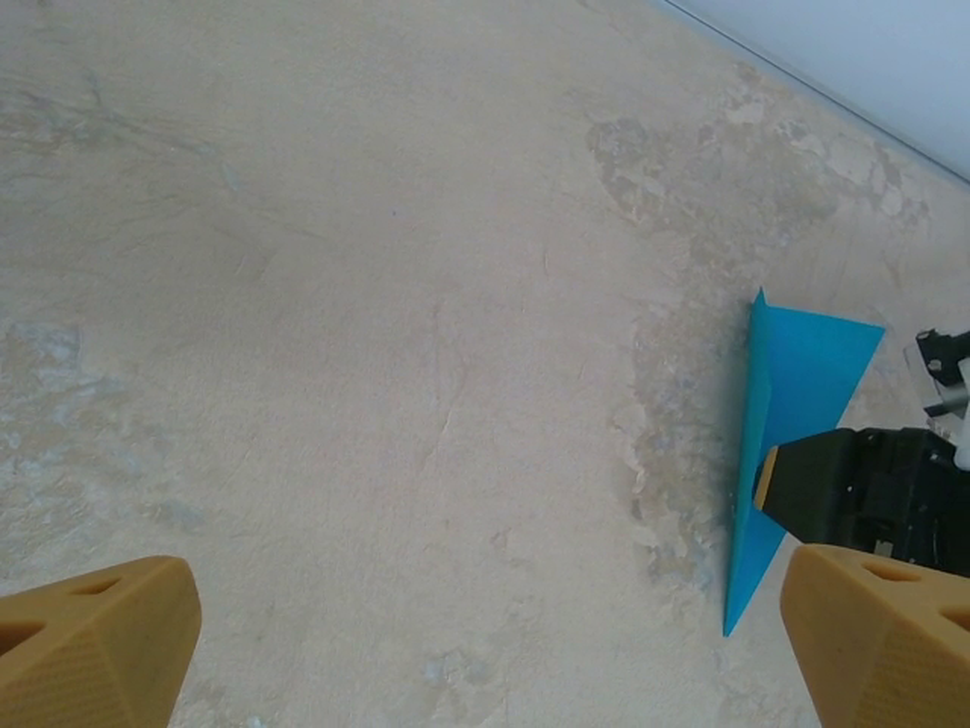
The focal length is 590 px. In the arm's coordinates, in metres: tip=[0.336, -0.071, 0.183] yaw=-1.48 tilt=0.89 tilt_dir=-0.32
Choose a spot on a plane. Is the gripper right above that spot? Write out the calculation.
Plane: pixel (796, 396)
Going straight down, the gripper lands at: (296, 570)
Error right in the image: about 0.284 m
Error up in the image: about 0.102 m
Image right, in the arm's axes = (cos(yaw), sin(yaw)) = (cos(-1.48), sin(-1.48)) = (0.091, -0.996)
Image up, in the arm's axes = (-sin(yaw), cos(yaw)) = (0.996, 0.091)
Move = error right * image right + error up * image up = 0.284 * (0.091, -0.996) + 0.102 * (0.996, 0.091) = (0.127, -0.274) m
Target = tip + move = (0.336, -0.071) + (0.127, -0.274) = (0.463, -0.345) m
Distance to move = sqrt(0.127^2 + (-0.274)^2) = 0.302 m
Lined up (within 0.02 m)? 0.302 >= 0.02, so no
